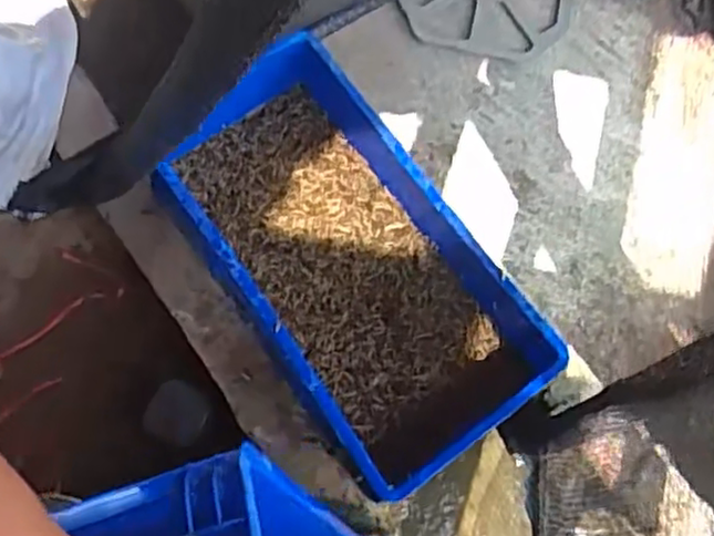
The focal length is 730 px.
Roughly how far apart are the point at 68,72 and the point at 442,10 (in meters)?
0.825

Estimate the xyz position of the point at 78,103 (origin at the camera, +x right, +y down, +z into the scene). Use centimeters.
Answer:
(-53.6, -31.6, 140.6)

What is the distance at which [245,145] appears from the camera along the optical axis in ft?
4.161

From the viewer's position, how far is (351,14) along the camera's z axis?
1.258 metres

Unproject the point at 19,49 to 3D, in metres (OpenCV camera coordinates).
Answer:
(-0.597, -0.387, 1.295)

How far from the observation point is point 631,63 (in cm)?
162.8

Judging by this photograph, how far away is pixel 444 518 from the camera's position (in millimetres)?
1277

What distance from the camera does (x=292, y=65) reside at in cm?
121.4

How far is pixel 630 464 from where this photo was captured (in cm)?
119.7

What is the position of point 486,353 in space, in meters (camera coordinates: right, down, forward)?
(0.204, 0.135, 1.151)

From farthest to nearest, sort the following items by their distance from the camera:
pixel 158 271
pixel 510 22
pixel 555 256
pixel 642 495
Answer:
pixel 510 22 > pixel 555 256 > pixel 158 271 > pixel 642 495

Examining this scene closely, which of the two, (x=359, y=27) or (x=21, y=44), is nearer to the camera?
(x=21, y=44)

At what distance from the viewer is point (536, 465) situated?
1.114m

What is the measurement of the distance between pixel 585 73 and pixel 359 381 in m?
0.923

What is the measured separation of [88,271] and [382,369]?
0.629 metres

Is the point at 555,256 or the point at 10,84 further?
the point at 555,256

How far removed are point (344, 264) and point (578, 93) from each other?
0.744 metres

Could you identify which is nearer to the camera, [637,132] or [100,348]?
[100,348]

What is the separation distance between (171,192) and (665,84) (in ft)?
3.709

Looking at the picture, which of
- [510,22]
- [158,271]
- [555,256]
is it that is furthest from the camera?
[510,22]

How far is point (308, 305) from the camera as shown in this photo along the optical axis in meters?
1.163

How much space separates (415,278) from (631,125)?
708 mm

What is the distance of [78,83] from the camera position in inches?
55.21
